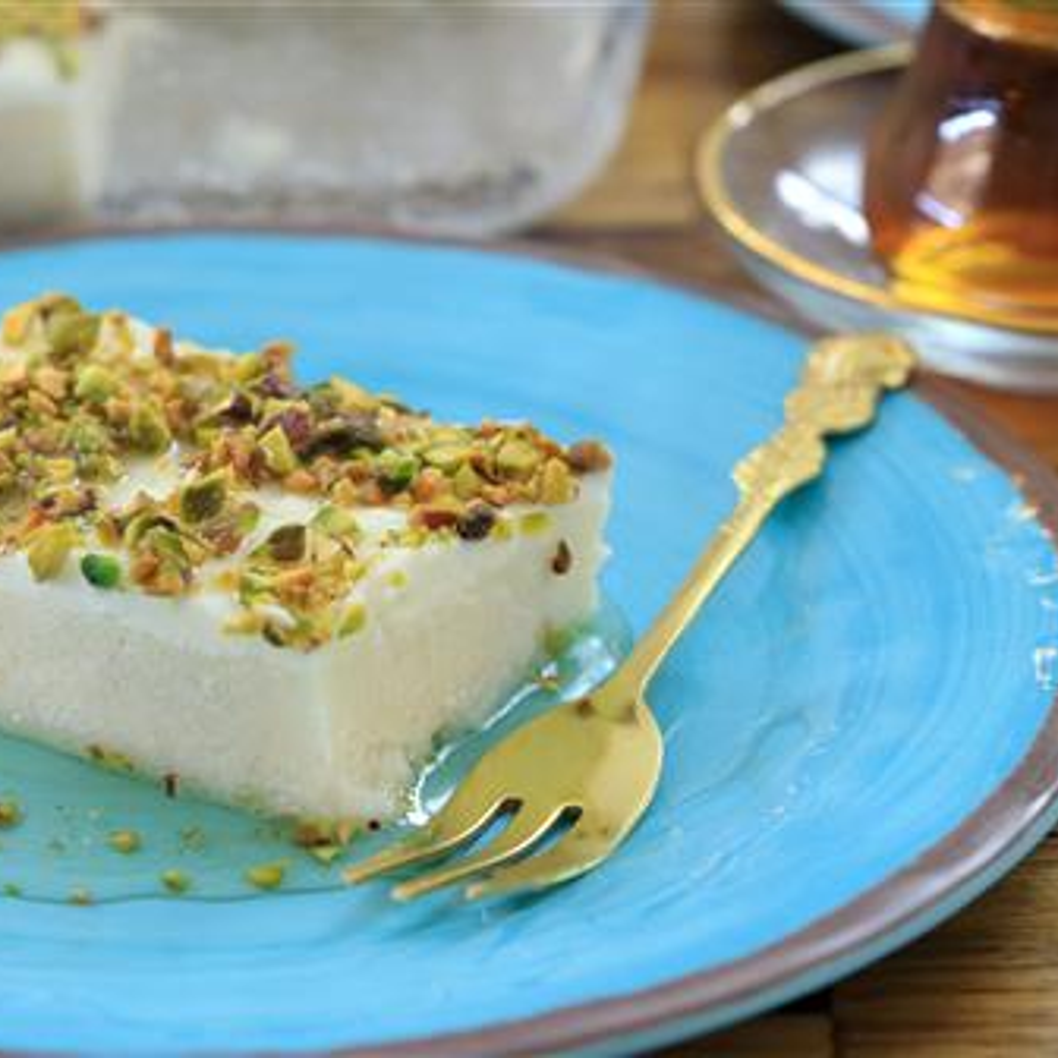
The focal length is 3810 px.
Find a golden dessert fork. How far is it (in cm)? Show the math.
Pixel: (615, 713)
Edge pixels: (414, 895), (886, 335)
Span in pixels = √((886 − 414)² + (895 − 335)²) = 732 px
Real span ≈ 8.6 cm
Distance = focal length × real span / span in pixels = 3810 × 8.6 / 732 = 44.8 cm
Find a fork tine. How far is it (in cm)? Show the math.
Pixel: (489, 854)
Edge pixels: (395, 898), (562, 810)
Span in pixels = √((562 − 395)² + (898 − 810)²) = 189 px
Real span ≈ 2.1 cm
Distance = focal length × real span / span in pixels = 3810 × 2.1 / 189 = 42.3 cm
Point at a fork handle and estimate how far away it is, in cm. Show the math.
Pixel: (779, 473)
Edge pixels: (625, 700), (883, 335)
Span in pixels = √((883 − 625)² + (700 − 335)²) = 447 px
Real span ≈ 5.9 cm
Distance = focal length × real span / span in pixels = 3810 × 5.9 / 447 = 50.3 cm
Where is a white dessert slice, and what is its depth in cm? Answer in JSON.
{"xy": [196, 558], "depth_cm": 44.8}
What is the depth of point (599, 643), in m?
0.482
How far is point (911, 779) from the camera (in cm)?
43.2
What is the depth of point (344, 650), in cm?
44.1
